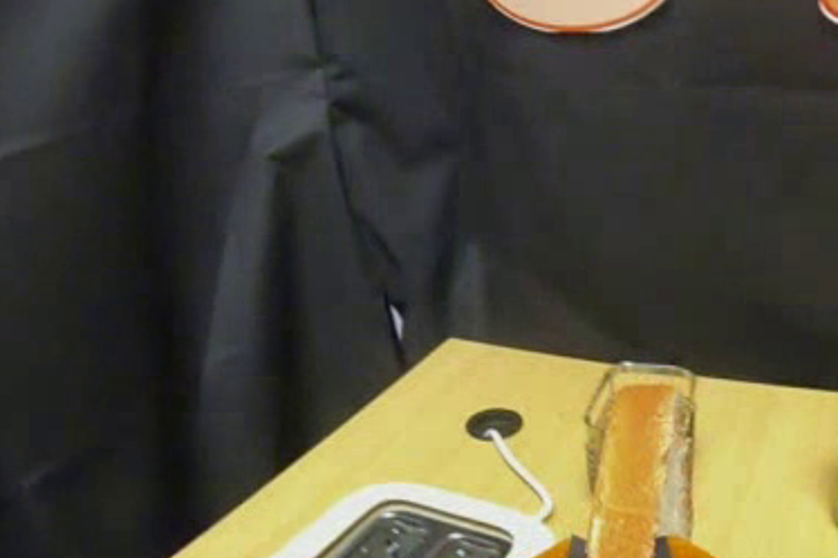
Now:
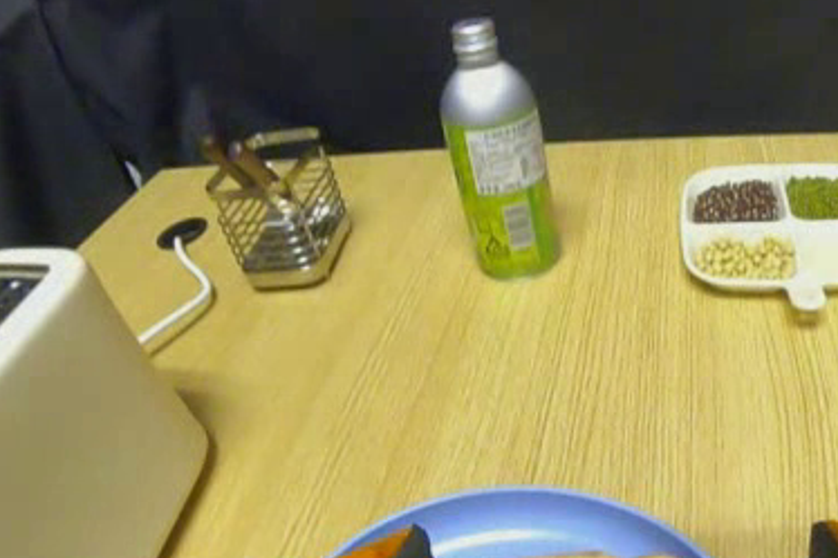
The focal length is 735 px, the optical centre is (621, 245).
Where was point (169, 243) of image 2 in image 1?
[481, 432]
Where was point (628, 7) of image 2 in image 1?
out of view
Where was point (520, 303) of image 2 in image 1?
out of view
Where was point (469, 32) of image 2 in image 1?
out of view
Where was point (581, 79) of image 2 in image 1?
out of view
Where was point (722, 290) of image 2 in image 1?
out of view
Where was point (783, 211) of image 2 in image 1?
out of view
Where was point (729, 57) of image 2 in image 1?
out of view
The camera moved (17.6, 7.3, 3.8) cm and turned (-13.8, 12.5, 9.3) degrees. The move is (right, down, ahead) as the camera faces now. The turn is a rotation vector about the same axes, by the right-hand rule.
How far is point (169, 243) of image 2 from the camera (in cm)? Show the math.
Same point in image 1: (481, 432)
Lens distortion: too large to triangulate
Depth by eye ≈ 59.3 cm
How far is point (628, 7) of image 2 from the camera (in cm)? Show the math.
Same point in image 1: out of view, so can't triangulate
Depth by eye ≈ 68.3 cm
